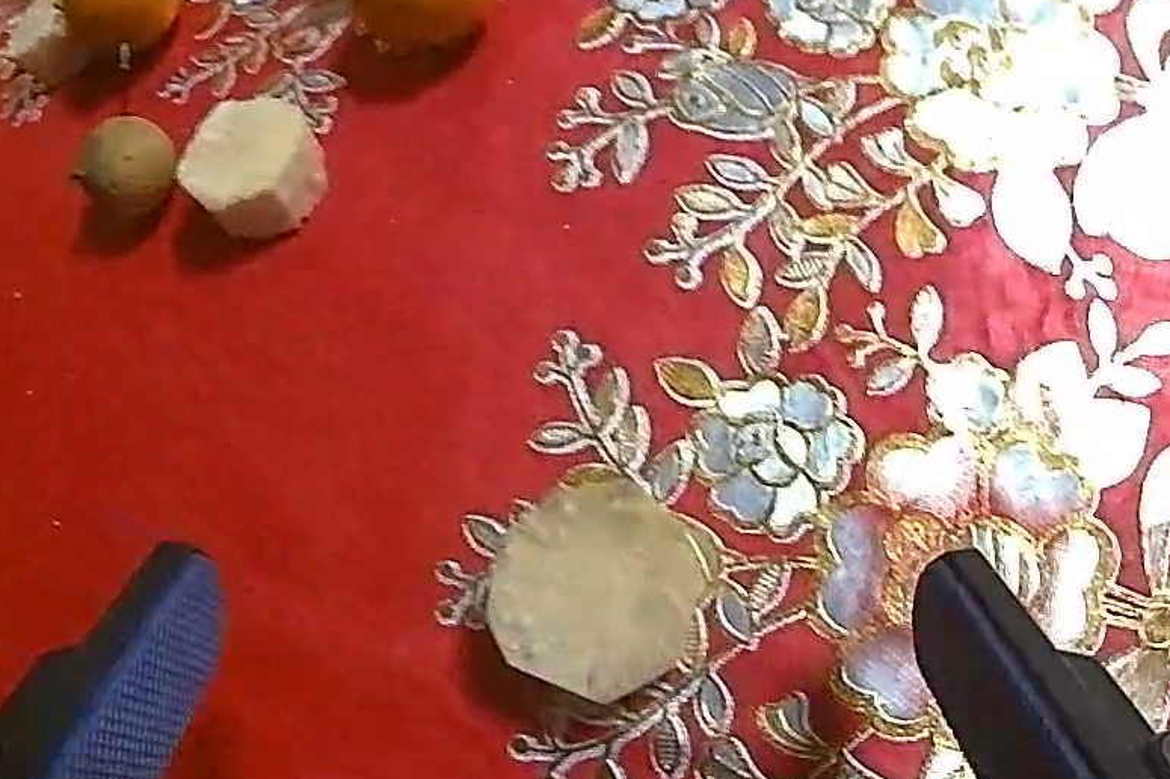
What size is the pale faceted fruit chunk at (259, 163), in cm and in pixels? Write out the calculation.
Physical size ≈ 2.9 cm
Edge pixels: (211, 214), (305, 116)
Size in pixels = √((305 − 211)² + (214 − 116)²) = 136 px
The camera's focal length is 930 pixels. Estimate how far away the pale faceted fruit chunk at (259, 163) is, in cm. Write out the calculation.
Distance = focal length × physical size / size in pixels = 930 × 2.9 / 136 = 19.8 cm
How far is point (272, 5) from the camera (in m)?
0.230
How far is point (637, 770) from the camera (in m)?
0.136
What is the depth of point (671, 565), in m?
0.130
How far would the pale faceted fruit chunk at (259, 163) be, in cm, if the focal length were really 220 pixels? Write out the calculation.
Distance = focal length × physical size / size in pixels = 220 × 2.9 / 136 = 4.7 cm
